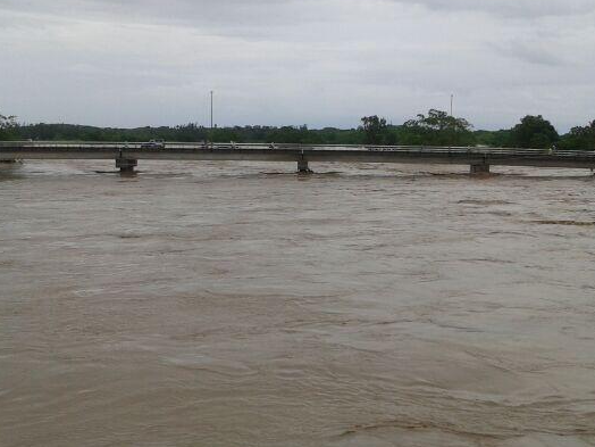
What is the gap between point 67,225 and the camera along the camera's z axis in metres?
27.7

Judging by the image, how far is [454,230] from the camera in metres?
26.6

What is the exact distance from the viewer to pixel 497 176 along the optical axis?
74.3 meters

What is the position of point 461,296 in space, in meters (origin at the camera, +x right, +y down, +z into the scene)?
(3.16, 1.40, 13.91)

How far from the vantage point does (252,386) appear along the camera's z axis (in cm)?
847

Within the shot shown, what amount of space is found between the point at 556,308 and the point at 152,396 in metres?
7.87

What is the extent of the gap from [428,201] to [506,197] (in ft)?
23.6

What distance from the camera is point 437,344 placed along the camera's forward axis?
1029 centimetres

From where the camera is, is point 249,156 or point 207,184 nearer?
point 207,184

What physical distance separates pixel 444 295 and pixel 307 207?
2407 centimetres

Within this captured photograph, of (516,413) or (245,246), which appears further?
(245,246)

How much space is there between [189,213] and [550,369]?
26.3 metres

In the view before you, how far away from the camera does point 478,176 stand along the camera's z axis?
72786 mm

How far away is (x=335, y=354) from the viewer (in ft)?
32.1

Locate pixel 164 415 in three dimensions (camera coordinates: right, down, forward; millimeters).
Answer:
(-1374, 1981, 7564)

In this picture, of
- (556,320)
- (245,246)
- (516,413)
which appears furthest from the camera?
(245,246)

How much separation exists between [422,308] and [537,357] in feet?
10.7

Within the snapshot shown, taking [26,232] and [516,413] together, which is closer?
[516,413]

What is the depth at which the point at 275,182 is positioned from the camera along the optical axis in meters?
63.2

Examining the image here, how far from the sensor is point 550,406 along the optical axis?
307 inches

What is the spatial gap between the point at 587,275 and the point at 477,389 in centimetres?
947

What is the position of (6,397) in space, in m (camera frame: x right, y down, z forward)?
(-3.21, 1.92, 8.14)

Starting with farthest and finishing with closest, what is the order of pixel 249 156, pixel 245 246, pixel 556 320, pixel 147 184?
pixel 249 156
pixel 147 184
pixel 245 246
pixel 556 320
